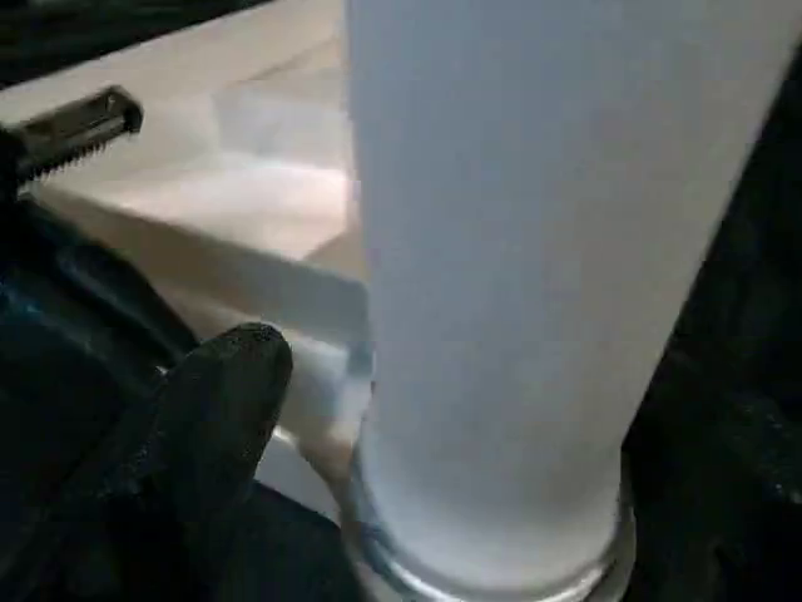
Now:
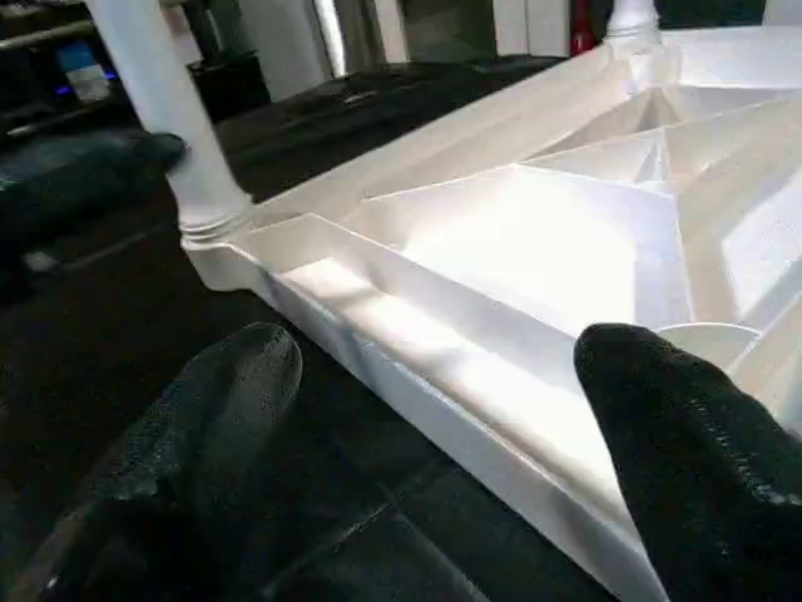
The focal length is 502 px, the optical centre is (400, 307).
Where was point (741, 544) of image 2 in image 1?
on the gripper
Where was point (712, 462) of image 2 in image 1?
on the gripper
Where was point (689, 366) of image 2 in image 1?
on the gripper
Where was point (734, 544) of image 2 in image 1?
on the gripper
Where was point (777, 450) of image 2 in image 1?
on the gripper
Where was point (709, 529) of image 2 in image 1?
on the gripper
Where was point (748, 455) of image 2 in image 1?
on the gripper
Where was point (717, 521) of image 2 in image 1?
on the gripper
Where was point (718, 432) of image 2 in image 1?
on the gripper
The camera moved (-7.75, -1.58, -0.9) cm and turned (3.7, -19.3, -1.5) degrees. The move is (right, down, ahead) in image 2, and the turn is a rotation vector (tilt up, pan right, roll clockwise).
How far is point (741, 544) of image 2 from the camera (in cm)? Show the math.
In image 1: it moves with the camera, so can't triangulate
Estimated depth ≈ 6.2 cm
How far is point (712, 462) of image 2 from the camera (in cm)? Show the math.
In image 1: it moves with the camera, so can't triangulate
Estimated depth ≈ 6.8 cm
